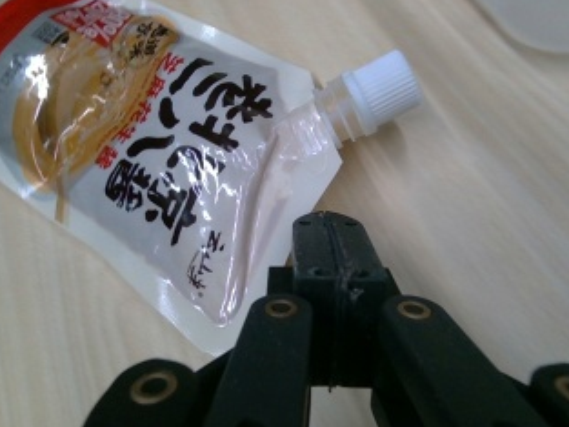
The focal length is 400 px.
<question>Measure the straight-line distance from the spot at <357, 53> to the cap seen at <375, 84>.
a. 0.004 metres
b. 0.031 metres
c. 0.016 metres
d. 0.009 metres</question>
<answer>b.</answer>
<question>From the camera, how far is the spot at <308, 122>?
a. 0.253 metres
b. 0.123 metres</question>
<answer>b.</answer>
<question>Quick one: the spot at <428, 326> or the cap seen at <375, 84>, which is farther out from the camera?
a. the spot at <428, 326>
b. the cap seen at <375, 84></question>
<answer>b.</answer>
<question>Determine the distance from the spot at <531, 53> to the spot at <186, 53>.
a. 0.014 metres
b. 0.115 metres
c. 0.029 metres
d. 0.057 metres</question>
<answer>b.</answer>
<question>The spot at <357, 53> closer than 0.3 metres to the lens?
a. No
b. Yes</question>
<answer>b.</answer>
